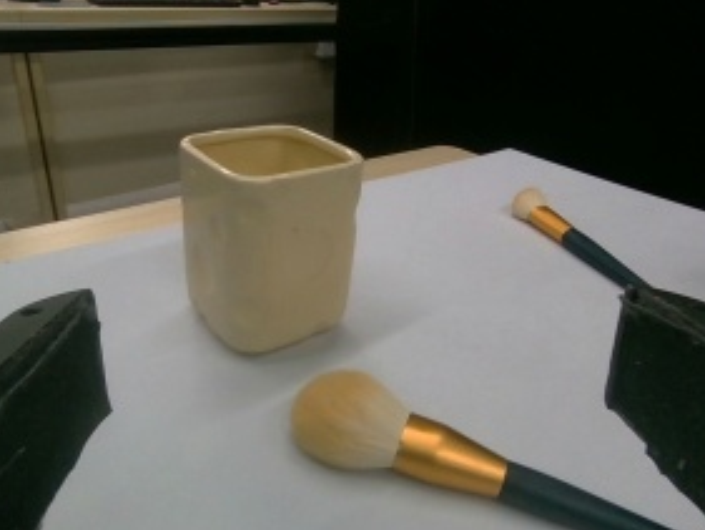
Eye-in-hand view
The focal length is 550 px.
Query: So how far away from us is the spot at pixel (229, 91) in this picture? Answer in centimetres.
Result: 163 cm.
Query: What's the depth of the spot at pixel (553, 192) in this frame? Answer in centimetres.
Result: 60 cm.
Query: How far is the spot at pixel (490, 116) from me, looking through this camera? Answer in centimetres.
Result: 133 cm.
